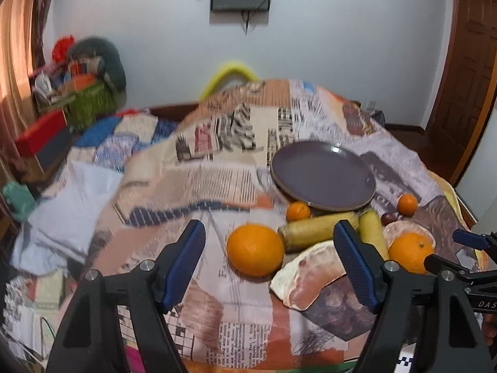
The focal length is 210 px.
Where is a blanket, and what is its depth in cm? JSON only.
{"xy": [218, 187], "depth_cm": 32.9}
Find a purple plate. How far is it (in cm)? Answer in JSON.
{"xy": [322, 174], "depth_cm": 38.3}
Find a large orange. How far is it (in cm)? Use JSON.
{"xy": [255, 250], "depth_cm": 20.1}
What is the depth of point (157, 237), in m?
0.252
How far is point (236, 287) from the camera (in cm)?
20.1
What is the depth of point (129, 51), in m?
1.144
